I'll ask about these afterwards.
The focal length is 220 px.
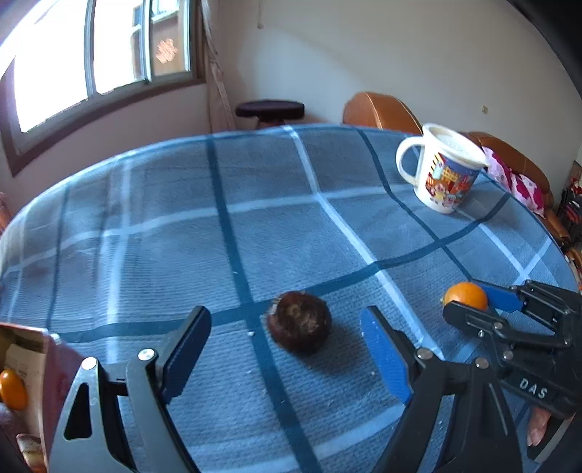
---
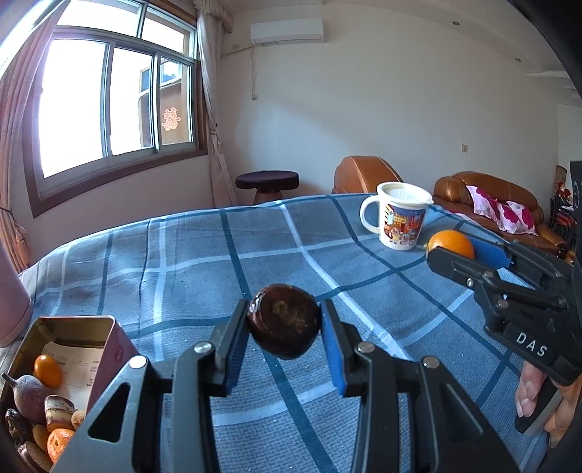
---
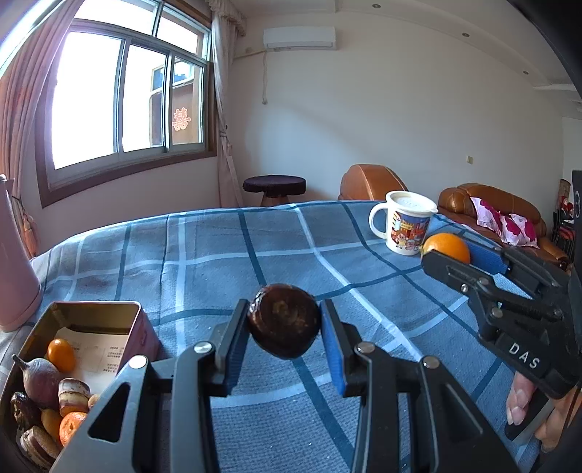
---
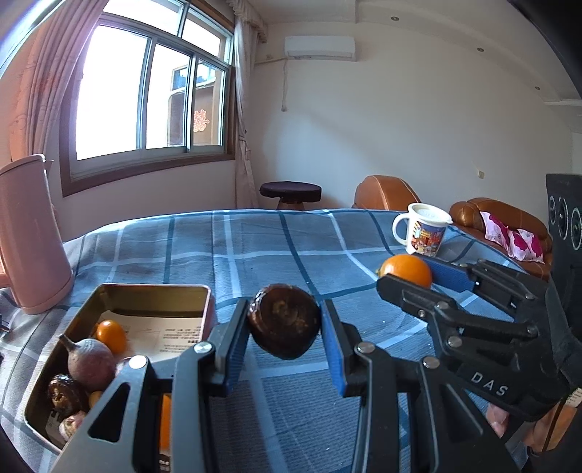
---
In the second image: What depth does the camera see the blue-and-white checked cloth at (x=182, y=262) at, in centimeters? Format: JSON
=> {"estimate_cm": 28.9}
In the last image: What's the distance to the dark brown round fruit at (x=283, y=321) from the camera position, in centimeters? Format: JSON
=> {"estimate_cm": 10.3}
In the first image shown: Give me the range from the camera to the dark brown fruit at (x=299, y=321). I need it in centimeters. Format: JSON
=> {"estimate_cm": 11.8}
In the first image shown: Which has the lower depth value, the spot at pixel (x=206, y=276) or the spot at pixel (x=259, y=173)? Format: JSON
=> {"estimate": "spot at pixel (x=206, y=276)"}
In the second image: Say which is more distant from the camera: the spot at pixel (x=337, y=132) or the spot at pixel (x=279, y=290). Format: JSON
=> {"estimate": "spot at pixel (x=337, y=132)"}
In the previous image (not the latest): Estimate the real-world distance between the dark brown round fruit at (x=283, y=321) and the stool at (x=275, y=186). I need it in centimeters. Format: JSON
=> {"estimate_cm": 194.5}
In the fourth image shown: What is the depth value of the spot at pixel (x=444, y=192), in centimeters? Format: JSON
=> {"estimate_cm": 206.6}
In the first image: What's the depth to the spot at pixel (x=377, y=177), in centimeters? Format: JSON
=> {"estimate_cm": 26.4}
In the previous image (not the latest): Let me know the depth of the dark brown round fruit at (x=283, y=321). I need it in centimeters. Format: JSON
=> {"estimate_cm": 10.3}
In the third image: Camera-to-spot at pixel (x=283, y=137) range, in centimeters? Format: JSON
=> {"estimate_cm": 221.7}
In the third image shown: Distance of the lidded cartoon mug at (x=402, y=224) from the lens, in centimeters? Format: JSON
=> {"estimate_cm": 33.9}
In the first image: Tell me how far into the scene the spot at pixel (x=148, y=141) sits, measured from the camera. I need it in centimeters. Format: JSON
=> {"estimate_cm": 118.3}
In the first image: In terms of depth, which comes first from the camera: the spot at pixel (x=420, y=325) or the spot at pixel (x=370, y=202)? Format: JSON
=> {"estimate": "spot at pixel (x=420, y=325)"}
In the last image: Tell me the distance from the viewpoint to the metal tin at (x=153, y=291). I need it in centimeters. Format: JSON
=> {"estimate_cm": 21.0}
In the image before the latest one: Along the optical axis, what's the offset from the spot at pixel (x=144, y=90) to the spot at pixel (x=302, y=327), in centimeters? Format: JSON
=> {"estimate_cm": -96.6}
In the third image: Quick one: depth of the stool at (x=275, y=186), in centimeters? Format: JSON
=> {"estimate_cm": 195.1}
